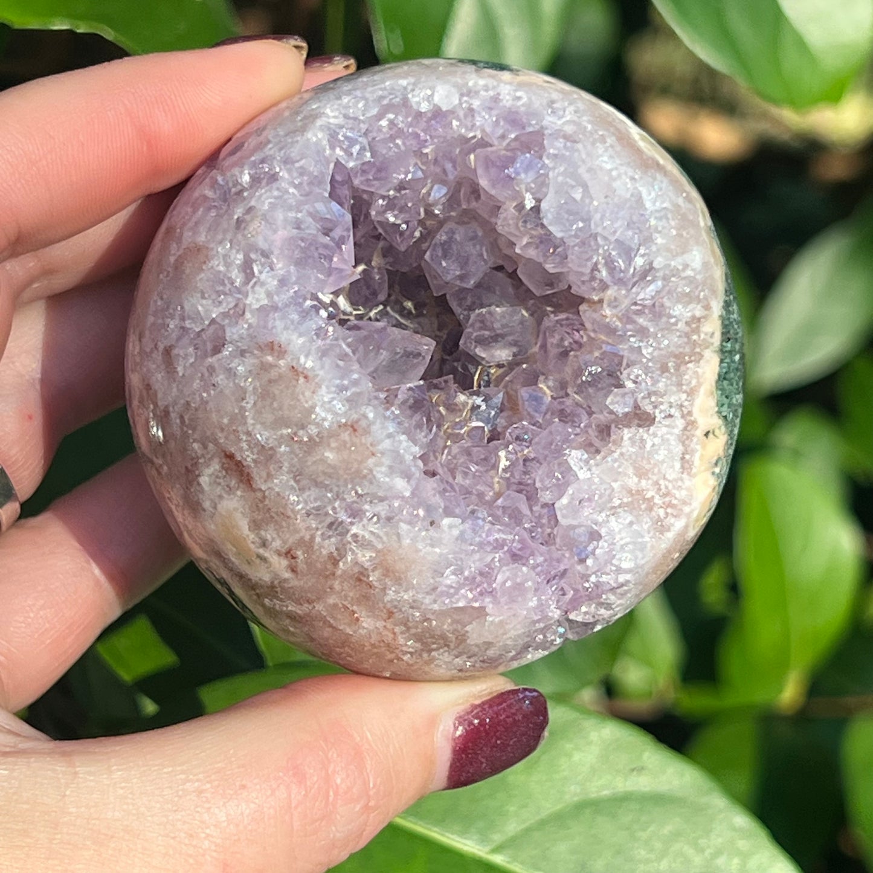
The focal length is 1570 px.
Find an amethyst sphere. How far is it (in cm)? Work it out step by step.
Pixel: (437, 366)
Edge pixels: (258, 619), (616, 113)
Size in the image = √((616 - 258)² + (619 - 113)²) = 620 px
Actual size ≈ 7.7 cm
Depth = focal length × actual size / size in the image = 1570 × 7.7 / 620 = 19.5 cm
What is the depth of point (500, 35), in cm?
23.7
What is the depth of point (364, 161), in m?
0.195
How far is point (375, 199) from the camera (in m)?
0.195
